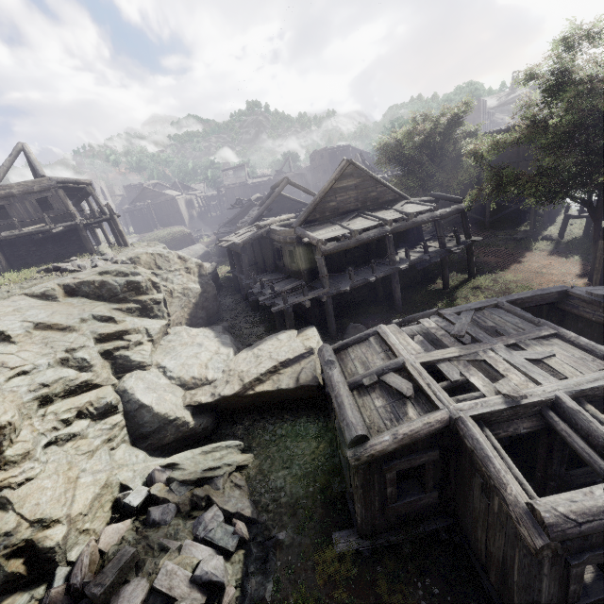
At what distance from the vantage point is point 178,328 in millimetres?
17141

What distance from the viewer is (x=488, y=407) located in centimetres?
660

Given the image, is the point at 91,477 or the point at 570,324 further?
the point at 570,324

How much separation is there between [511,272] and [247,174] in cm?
5759

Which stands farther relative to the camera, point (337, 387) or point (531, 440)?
point (531, 440)

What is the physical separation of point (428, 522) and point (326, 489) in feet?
9.35

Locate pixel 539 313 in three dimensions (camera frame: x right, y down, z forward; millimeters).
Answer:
(9720, 483, 12367)

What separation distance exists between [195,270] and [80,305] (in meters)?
8.14

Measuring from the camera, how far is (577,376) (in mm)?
7090

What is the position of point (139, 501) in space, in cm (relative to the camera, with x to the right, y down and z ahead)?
(-459, 562, 851)

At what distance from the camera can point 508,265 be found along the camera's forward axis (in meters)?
22.0

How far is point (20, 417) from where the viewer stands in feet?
25.6

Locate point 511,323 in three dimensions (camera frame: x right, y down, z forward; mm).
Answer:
(6722, 683, 9711)

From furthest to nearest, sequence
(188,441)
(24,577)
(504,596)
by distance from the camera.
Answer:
(188,441) > (24,577) > (504,596)

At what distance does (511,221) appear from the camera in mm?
30812

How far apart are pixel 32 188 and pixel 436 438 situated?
1088 inches

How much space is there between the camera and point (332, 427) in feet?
33.2

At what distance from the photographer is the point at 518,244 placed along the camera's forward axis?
25.0m

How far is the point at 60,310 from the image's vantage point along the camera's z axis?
11320 mm

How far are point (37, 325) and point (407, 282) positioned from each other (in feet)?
65.5

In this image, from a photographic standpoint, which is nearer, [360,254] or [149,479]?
[149,479]

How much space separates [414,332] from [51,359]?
462 inches

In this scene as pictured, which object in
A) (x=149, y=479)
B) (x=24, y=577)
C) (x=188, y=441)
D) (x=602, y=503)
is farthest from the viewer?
(x=188, y=441)
